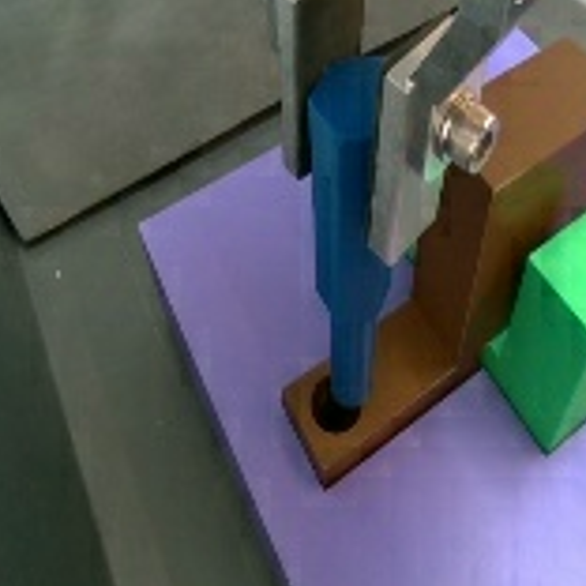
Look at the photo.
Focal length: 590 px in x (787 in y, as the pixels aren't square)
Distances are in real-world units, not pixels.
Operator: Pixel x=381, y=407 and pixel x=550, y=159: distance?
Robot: About 8.7 cm, straight-line.
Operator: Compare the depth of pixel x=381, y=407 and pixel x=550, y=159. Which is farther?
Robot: Farther: pixel x=381, y=407
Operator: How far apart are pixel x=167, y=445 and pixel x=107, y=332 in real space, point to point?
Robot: Roughly 6.5 cm in a straight line.
